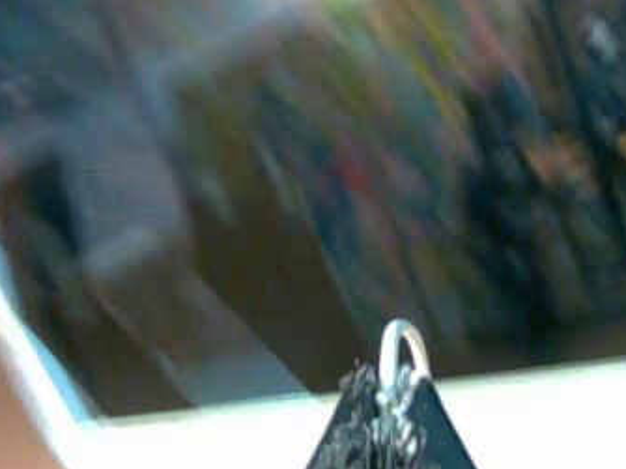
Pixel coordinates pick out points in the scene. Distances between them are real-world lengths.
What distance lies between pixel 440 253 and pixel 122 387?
1.317 m

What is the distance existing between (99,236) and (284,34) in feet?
3.178

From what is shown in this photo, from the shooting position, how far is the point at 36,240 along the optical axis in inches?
88.13

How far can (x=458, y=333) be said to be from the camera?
169.4 centimetres

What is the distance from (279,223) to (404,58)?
0.612m

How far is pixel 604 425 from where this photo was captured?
0.623 metres

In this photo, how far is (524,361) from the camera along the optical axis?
1.640 m

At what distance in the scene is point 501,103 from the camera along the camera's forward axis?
1455 mm

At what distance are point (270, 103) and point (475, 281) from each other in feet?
2.482

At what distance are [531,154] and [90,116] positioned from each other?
1365mm

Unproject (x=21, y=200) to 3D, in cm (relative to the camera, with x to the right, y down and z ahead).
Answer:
(-100.5, -12.0, 221.2)

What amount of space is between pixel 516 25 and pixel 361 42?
39.7 centimetres

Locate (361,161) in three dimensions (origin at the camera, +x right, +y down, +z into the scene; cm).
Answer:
(13.7, -20.1, 165.9)

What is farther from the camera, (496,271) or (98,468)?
(496,271)

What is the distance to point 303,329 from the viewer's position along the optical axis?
1904 mm

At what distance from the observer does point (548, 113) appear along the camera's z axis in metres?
1.416

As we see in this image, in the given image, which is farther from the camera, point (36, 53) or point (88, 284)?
point (88, 284)

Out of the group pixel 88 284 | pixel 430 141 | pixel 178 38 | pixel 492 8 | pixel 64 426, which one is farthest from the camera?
pixel 88 284

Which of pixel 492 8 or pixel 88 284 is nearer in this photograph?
pixel 492 8

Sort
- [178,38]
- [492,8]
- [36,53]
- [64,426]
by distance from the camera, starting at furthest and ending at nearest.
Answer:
[36,53] > [178,38] > [492,8] > [64,426]

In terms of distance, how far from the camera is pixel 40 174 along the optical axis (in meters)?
2.144

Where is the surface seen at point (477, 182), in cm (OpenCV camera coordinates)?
(43.0, -13.7, 154.5)

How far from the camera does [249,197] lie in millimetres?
1843
